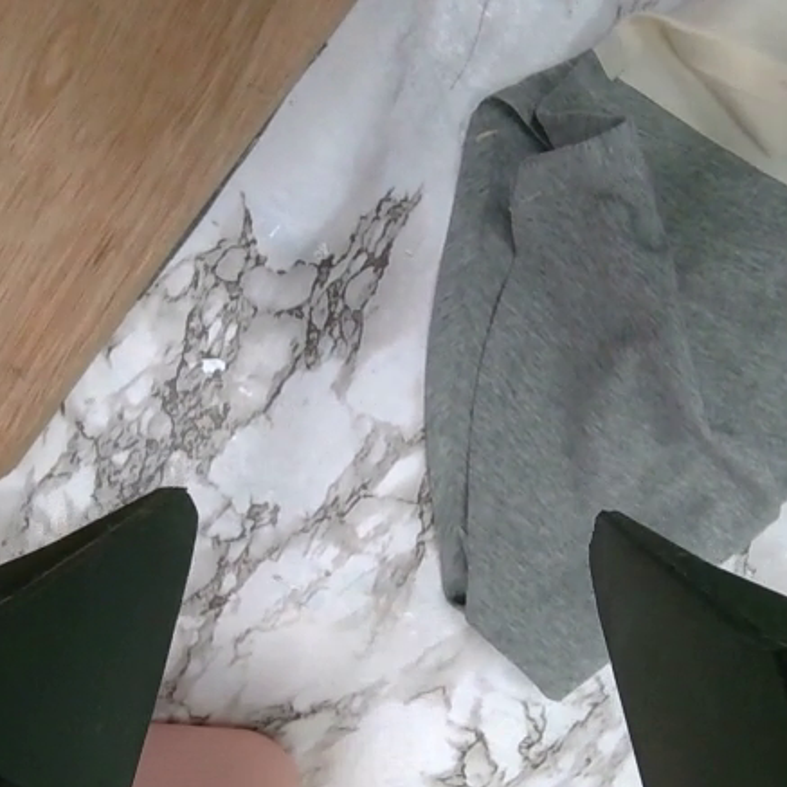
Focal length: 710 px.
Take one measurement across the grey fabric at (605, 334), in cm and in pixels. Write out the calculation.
Actual span: about 16.3 cm
Edge pixels: (434, 512), (760, 173)
Span in the image = sqrt((760 - 434)^2 + (512 - 173)^2) = 470 px
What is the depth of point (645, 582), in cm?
11.6
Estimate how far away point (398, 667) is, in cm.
28.8
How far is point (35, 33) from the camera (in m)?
0.20
